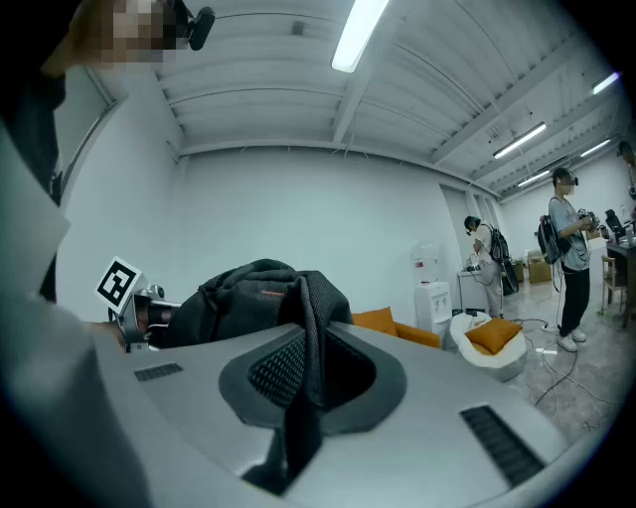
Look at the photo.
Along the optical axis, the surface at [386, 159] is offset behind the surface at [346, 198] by 34 centimeters.
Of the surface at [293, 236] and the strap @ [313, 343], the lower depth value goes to the strap @ [313, 343].
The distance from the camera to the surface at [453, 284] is 190 centimeters.
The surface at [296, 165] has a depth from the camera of 171 centimeters.
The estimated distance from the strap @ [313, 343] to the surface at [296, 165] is 199 centimeters.
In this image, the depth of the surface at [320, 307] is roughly 10 centimeters.
